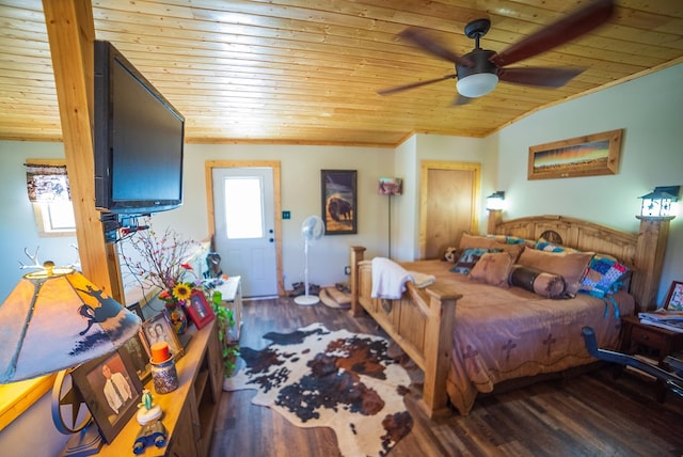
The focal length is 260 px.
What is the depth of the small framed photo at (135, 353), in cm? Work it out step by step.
Edges: (132, 336), (150, 377)
Actual size: about 20.6 cm
Apparent size = sqrt((150 - 132)^2 + (377 - 336)^2) = 45 px
Depth = focal length * actual size / apparent size = 260 * 20.6 / 45 = 119.0 cm
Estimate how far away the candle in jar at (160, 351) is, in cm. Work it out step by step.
Edges: (160, 341), (160, 363)
Actual size: about 9.3 cm
Apparent size = 363 - 341 = 22 px
Depth = focal length * actual size / apparent size = 260 * 9.3 / 22 = 109.9 cm
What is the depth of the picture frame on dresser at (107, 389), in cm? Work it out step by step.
Edges: (77, 366), (113, 440)
Actual size: about 29.1 cm
Apparent size = sqrt((113 - 77)^2 + (440 - 366)^2) = 82 px
Depth = focal length * actual size / apparent size = 260 * 29.1 / 82 = 92.3 cm
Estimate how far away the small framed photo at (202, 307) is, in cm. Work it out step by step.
Edges: (191, 292), (208, 324)
Actual size: about 23.7 cm
Apparent size = sqrt((208 - 191)^2 + (324 - 292)^2) = 36 px
Depth = focal length * actual size / apparent size = 260 * 23.7 / 36 = 171.2 cm
